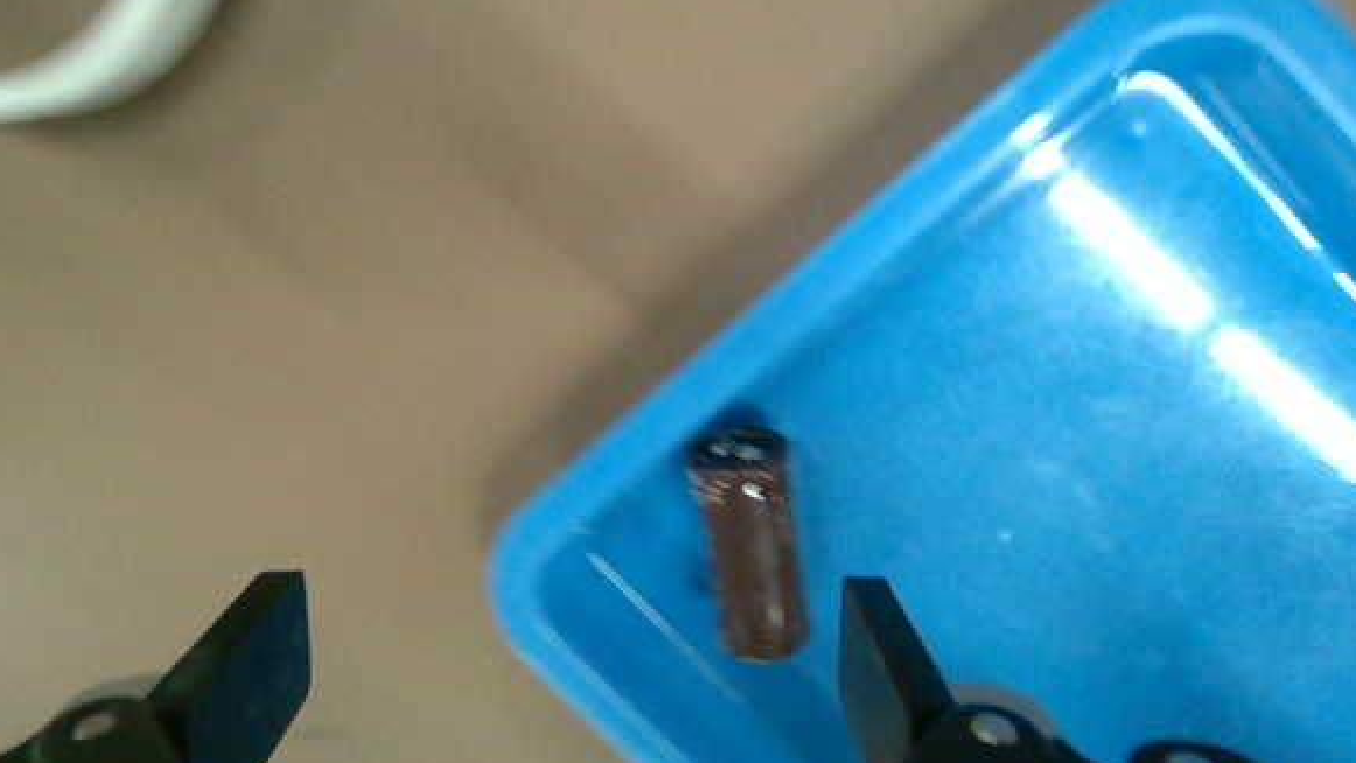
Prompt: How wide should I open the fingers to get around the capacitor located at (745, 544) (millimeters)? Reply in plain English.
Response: For the capacitor located at (745, 544), the width is 24 millimeters.

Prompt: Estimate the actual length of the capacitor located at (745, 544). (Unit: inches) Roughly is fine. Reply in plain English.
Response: In real life, the capacitor located at (745, 544) is about 3 inches long.

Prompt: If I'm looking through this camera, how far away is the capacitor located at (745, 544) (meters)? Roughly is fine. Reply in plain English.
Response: The range from the camera to the capacitor located at (745, 544) is 0.25 meters.

